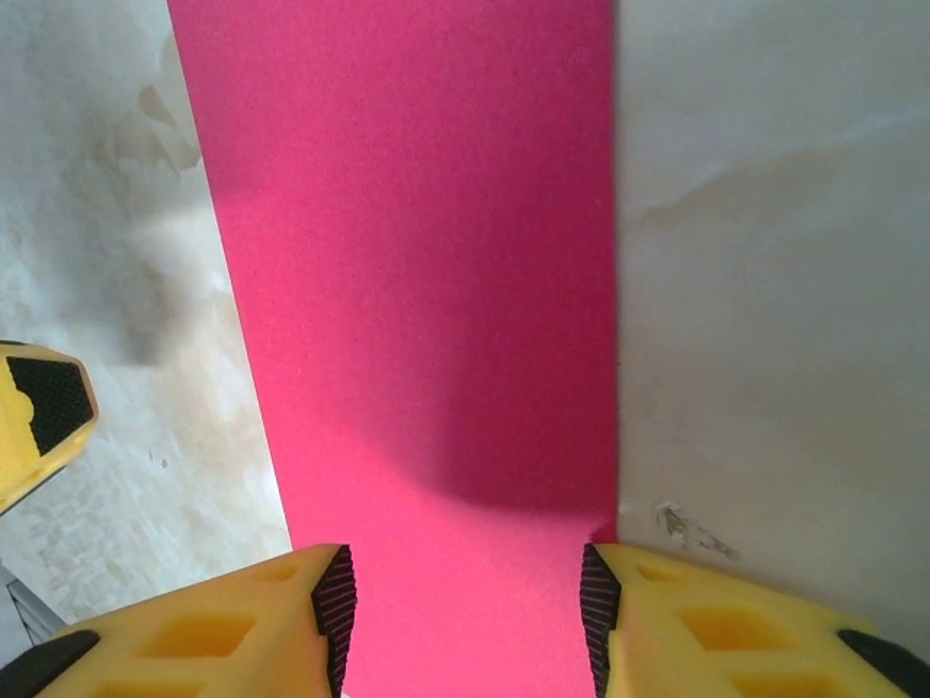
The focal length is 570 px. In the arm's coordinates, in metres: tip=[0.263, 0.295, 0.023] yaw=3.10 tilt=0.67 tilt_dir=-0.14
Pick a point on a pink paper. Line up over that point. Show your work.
Pink paper: pixel (409, 153)
Where the gripper would land: (515, 528)
Error right in the image ≈ -0.022 m
Error up in the image ≈ 0.063 m
Image right, in the arm's axes = (cos(yaw), sin(yaw)) = (cos(3.10), sin(3.10)) = (-0.999, 0.042)
Image up, in the arm's axes = (-sin(yaw), cos(yaw)) = (-0.042, -0.999)
Move = error right · image right + error up · image up = -0.022 · (-0.999, 0.042) + 0.063 · (-0.042, -0.999) = (0.019, -0.064) m
New position = tip + move = (0.263, 0.295) + (0.019, -0.064) = (0.282, 0.231) m
Distance to move = √(0.019² + (-0.064)²) = 0.067 m
Lined up before the move (within 0.02 m)? 0.067 ≥ 0.02, so no
